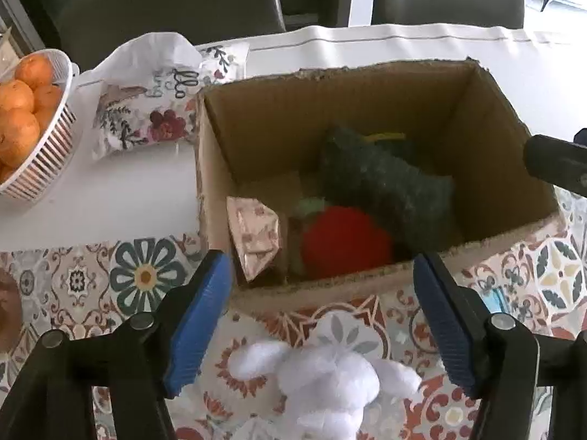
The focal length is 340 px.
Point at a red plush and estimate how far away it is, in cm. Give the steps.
Pixel: (345, 244)
Opposite edges: (300, 248), (384, 231)
Span in the image = √((384 − 300)² + (248 − 231)²) = 86 px
Real span ≈ 7.3 cm
Distance = focal length × real span ÷ span in the image = 340 × 7.3 ÷ 86 = 28.9 cm
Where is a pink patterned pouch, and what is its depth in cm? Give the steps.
Pixel: (255, 239)
Opposite edges: (248, 197), (263, 270)
Span in the image = √((263 − 248)² + (270 − 197)²) = 75 px
Real span ≈ 5.9 cm
Distance = focal length × real span ÷ span in the image = 340 × 5.9 ÷ 75 = 26.7 cm
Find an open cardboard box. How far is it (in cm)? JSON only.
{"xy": [490, 105], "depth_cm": 25.3}
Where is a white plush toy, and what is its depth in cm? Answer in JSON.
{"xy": [334, 380], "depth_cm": 19.9}
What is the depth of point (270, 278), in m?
0.287
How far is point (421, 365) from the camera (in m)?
0.272
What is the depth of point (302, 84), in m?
0.240
